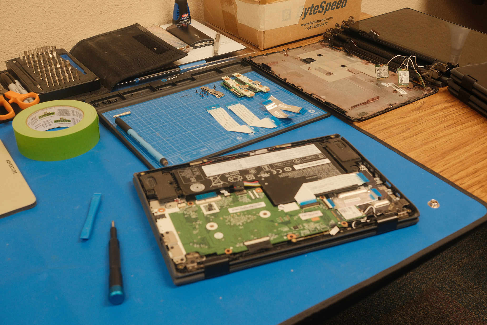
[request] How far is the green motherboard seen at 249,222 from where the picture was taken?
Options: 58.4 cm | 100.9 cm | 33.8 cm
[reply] 58.4 cm
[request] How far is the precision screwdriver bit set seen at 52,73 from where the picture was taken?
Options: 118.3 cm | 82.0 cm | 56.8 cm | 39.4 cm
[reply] 82.0 cm
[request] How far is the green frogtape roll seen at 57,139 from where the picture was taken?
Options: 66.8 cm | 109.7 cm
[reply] 66.8 cm
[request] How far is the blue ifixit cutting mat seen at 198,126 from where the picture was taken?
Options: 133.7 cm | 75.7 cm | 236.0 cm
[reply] 75.7 cm
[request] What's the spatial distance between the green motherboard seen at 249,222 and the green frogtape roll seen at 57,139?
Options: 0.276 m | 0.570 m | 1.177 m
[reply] 0.276 m
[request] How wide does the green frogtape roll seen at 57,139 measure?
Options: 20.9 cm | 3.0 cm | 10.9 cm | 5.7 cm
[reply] 10.9 cm
